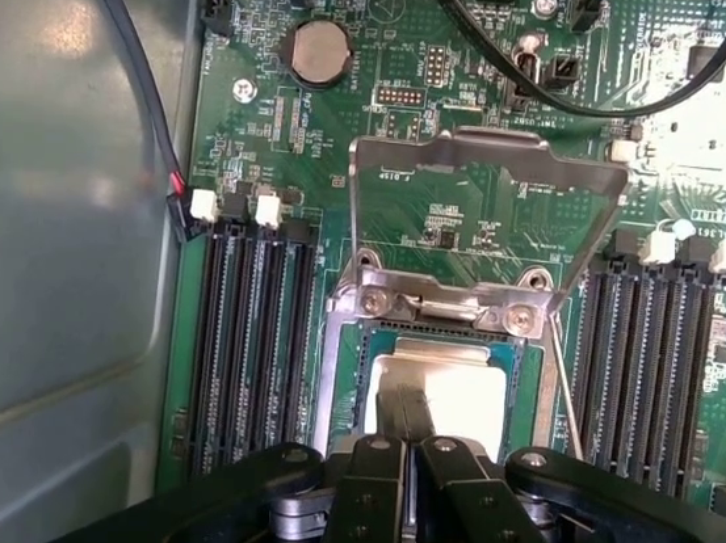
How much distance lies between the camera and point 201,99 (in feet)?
0.572

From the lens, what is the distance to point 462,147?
4.26 inches

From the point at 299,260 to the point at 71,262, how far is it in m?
0.068

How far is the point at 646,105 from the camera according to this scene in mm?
154

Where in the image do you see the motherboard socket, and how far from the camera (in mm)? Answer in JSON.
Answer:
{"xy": [348, 377], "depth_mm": 172}

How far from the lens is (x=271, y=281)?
0.172m

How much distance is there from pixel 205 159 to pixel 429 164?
0.303 ft

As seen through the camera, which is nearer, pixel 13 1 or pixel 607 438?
pixel 13 1

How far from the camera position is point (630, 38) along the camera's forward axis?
16.3cm

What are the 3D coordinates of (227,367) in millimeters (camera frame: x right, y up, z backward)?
(-46, -33, -174)

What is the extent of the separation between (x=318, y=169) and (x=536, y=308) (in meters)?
0.083

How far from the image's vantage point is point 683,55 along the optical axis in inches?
6.36

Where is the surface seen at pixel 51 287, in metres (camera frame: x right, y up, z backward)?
(-0.071, -0.004, -0.117)

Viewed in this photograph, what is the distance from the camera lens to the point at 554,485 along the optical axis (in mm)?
97

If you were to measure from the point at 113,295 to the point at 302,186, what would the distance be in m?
0.067

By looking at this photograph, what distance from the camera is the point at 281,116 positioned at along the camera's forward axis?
17.3cm

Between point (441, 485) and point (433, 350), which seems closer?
point (441, 485)

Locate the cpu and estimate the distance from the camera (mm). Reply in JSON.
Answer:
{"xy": [464, 390], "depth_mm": 163}
